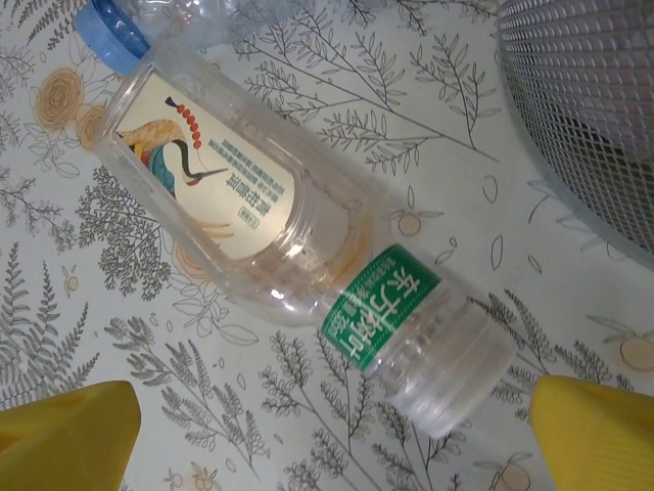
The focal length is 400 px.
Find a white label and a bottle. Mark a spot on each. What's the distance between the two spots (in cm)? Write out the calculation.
White label: at (232, 188), depth ≈ 12.3 cm
Bottle: at (284, 227), depth ≈ 11.7 cm
Gap across the image ≈ 2.1 cm
Depth gap = 12.3 - 11.7 = 0.6 cm
Straight-line distance = √(gap across the image² + depth gap²) = √(2.1² + 0.6²) = 2.2 cm
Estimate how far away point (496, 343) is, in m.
0.110
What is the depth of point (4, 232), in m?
0.246
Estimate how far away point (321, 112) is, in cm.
18.3
